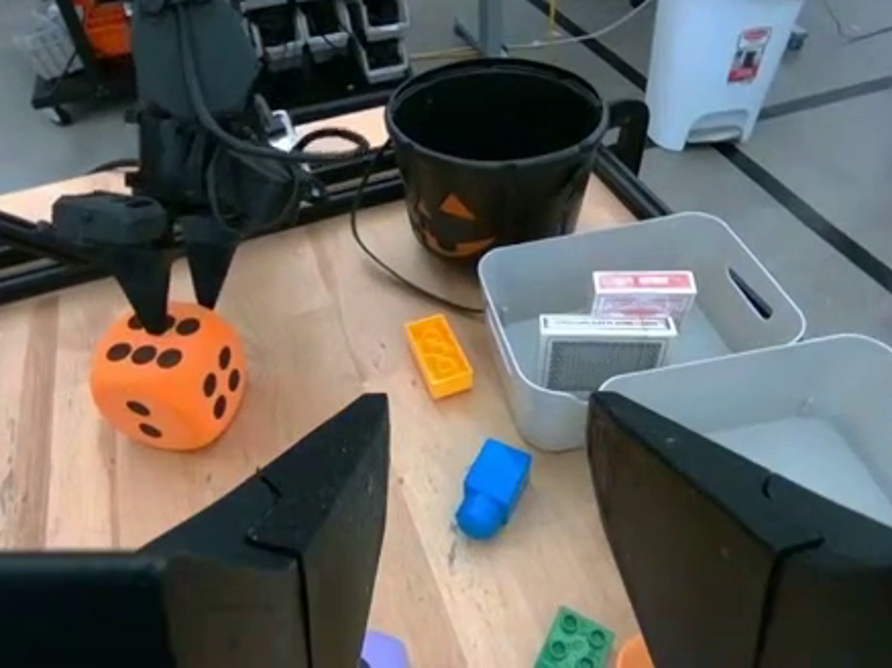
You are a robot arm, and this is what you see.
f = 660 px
Where does the die near (x=168, y=379) sit, left or right, with respect to the gripper? left
Where does the grey bin near (x=534, y=273) sit, left or right, with respect to the gripper? right
Camera distance of the grey bin near (x=534, y=273) in metres? A rough figure will do. 0.51 m
